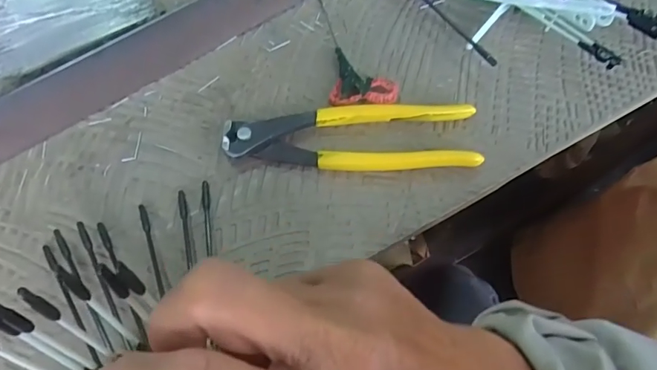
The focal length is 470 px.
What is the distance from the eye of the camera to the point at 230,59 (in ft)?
1.137

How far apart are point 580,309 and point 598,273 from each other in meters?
0.080

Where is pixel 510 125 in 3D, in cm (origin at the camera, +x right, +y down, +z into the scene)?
(12.5, -4.0, 32.3)

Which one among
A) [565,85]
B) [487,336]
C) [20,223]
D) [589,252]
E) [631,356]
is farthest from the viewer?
[589,252]

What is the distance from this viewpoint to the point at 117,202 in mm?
302

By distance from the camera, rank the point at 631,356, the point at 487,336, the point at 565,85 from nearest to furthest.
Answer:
the point at 487,336 → the point at 631,356 → the point at 565,85

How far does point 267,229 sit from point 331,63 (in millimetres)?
133

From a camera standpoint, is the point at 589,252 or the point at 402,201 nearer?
the point at 402,201

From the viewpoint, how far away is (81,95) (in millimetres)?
325

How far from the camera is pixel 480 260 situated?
3.334ft

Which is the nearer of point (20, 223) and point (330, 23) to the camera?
point (20, 223)

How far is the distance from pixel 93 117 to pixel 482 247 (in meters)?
0.860

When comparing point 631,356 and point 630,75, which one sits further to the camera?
point 630,75

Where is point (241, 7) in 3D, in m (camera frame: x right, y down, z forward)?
(-0.065, -0.132, 0.351)

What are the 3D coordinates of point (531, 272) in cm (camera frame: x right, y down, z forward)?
(41.3, 17.7, 95.7)

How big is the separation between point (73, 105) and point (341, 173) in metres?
0.191

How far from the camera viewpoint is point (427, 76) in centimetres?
33.9

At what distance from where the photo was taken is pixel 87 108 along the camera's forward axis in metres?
0.329

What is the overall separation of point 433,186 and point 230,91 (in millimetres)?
156

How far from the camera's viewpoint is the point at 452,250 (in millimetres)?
1031

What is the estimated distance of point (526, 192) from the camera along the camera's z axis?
1.019 m

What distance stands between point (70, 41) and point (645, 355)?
1.312ft

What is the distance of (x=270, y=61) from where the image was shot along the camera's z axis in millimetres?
347
